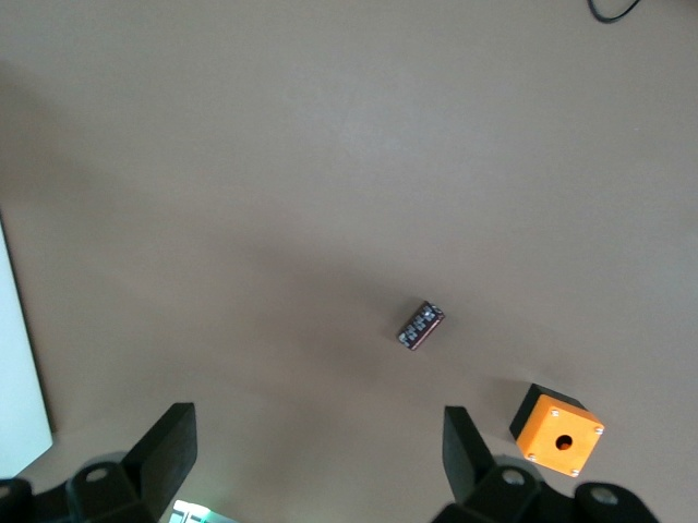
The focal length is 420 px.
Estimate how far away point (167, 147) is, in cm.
53.7
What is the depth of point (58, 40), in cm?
51.9
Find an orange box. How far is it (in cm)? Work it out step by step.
Location: (558, 434)
Edge pixels: (539, 464), (571, 400)
Span in pixels = sqrt((571 - 539)^2 + (464 - 400)^2) = 72 px
Physical span: about 9.1 cm
Depth = focal length * physical span / span in pixels = 420 * 9.1 / 72 = 53.1 cm
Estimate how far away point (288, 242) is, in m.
0.55
